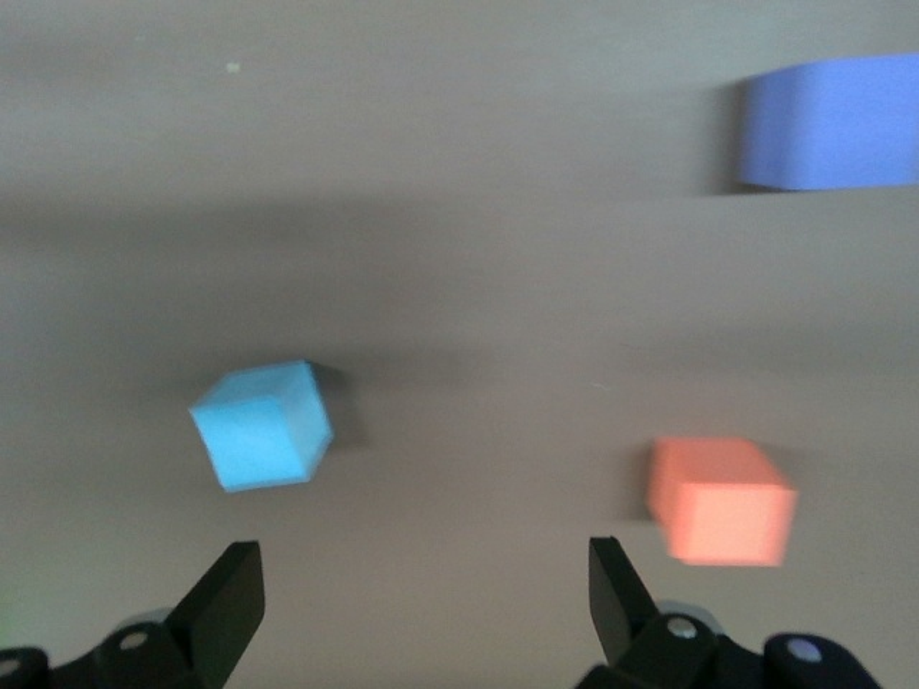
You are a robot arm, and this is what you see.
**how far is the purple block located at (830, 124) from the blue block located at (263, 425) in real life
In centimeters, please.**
about 35.0 cm

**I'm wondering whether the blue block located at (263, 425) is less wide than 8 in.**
yep

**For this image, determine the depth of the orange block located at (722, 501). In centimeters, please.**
about 35.2 cm

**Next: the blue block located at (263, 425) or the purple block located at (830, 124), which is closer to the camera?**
the purple block

